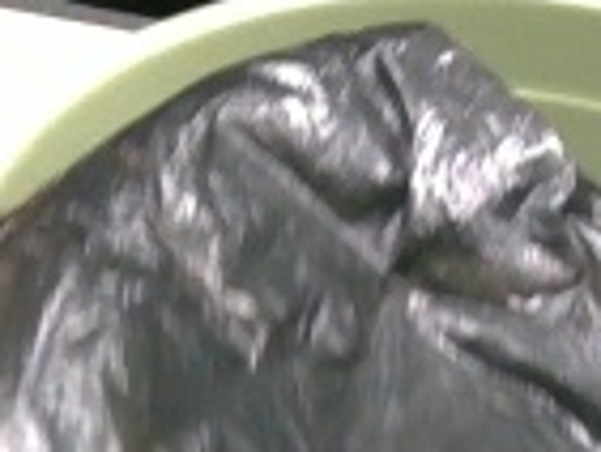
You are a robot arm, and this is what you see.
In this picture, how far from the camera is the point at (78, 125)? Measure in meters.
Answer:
The point at (78, 125) is at a depth of 0.207 m.
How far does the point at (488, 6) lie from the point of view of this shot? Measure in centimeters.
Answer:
Along the camera's viewing axis, the point at (488, 6) is 24.9 cm out.
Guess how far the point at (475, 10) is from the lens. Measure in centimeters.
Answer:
The distance between the lens and the point at (475, 10) is 25.0 cm.
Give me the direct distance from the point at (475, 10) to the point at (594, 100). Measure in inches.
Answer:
Taking depth into account, the point at (475, 10) and the point at (594, 100) are 1.7 in apart.
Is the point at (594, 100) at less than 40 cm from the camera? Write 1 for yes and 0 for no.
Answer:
1
